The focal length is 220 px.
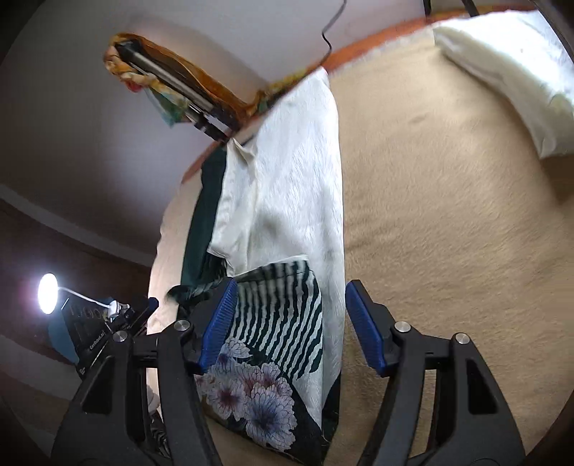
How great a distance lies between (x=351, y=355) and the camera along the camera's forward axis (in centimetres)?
11.3

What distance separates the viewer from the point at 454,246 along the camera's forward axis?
0.097m

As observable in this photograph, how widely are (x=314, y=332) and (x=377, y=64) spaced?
31.6 centimetres

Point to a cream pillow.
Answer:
[501,79]

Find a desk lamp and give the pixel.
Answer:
(47,298)

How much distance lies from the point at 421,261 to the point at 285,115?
24.1 centimetres

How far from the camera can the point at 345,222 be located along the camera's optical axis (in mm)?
155

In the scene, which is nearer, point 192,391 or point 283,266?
point 192,391

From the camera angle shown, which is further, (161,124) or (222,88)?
(161,124)

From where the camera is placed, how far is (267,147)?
0.263m

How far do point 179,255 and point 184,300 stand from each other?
0.320ft

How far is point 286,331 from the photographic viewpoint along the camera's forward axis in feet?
0.464

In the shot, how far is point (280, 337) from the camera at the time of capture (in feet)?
0.466

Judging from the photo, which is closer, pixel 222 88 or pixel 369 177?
pixel 369 177

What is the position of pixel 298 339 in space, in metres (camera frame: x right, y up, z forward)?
(0.007, -0.071, 0.133)

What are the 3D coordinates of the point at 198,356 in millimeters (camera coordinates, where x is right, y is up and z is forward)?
(-30, -42, 62)

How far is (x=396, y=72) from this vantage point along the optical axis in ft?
0.617

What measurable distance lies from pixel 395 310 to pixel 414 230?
4.9 centimetres

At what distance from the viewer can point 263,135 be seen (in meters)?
0.277
